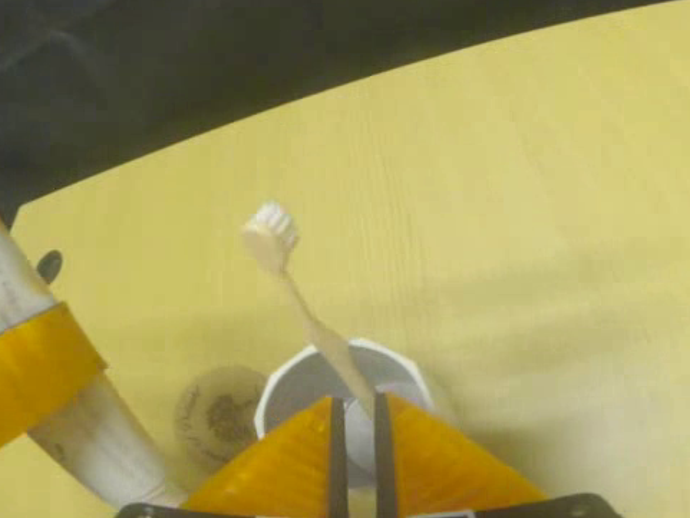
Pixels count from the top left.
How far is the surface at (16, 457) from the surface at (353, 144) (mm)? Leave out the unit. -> 455
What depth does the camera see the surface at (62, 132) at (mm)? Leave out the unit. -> 618
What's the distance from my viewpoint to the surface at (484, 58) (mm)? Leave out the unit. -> 419
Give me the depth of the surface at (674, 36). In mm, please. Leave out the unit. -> 349
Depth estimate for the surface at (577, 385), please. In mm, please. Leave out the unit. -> 241
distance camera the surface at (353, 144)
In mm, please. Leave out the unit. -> 405
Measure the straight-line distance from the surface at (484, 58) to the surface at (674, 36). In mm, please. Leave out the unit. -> 218
